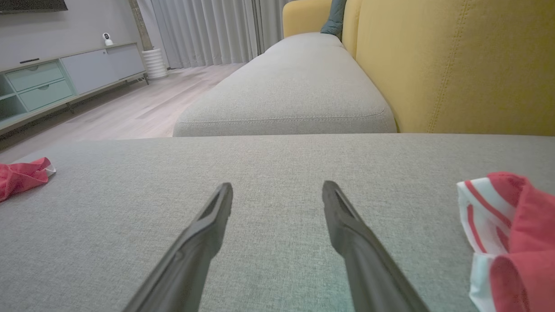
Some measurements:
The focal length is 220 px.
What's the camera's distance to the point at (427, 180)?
20.6 centimeters
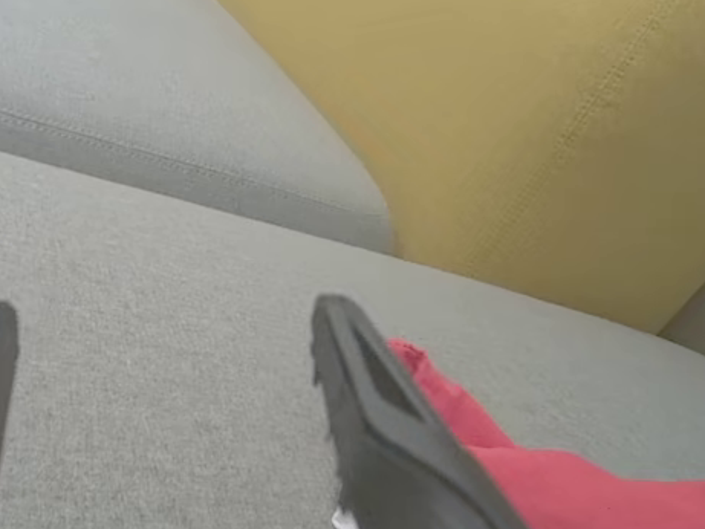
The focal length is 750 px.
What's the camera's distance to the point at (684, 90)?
75.3 centimeters
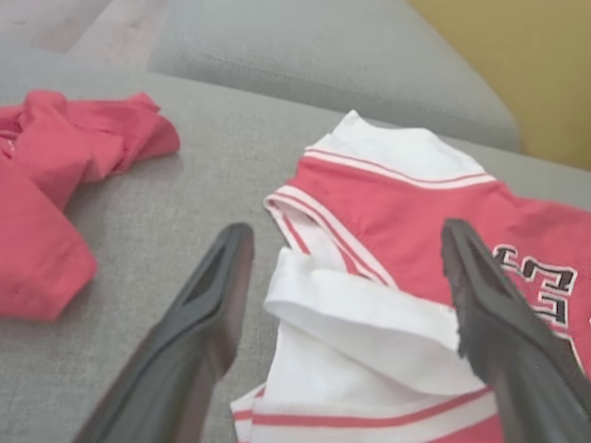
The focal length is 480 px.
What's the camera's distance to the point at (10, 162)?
20.9 centimeters
